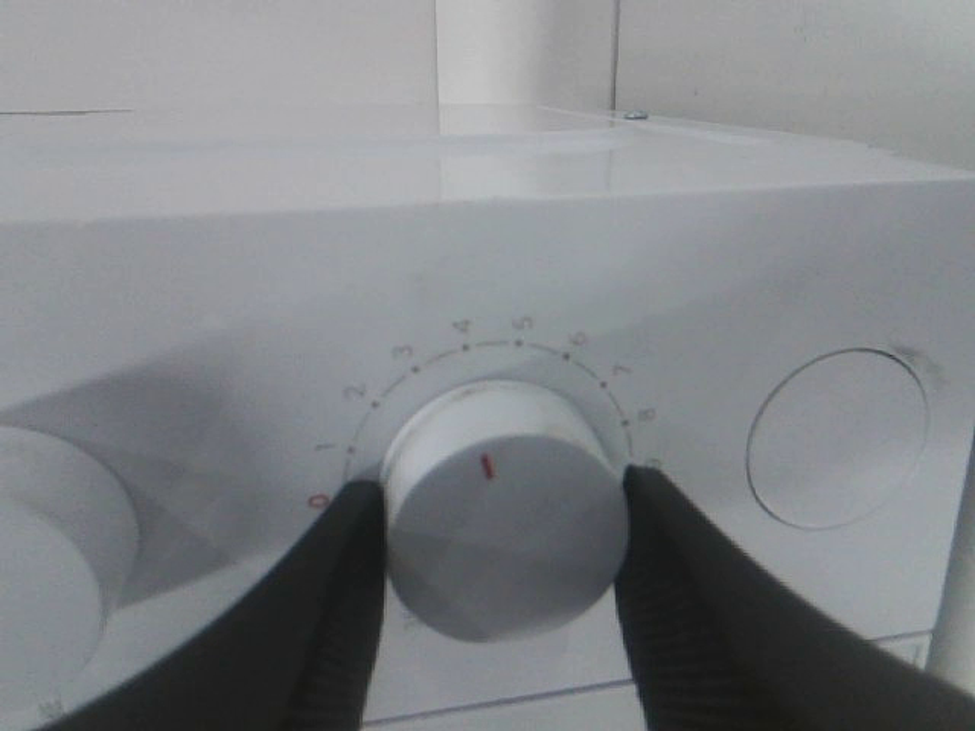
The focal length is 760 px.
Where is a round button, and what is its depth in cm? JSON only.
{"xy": [838, 439], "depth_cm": 13.3}
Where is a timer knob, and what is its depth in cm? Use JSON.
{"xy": [503, 533], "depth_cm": 10.7}
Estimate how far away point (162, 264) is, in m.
0.10
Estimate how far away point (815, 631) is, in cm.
7.8
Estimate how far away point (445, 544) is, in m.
0.11
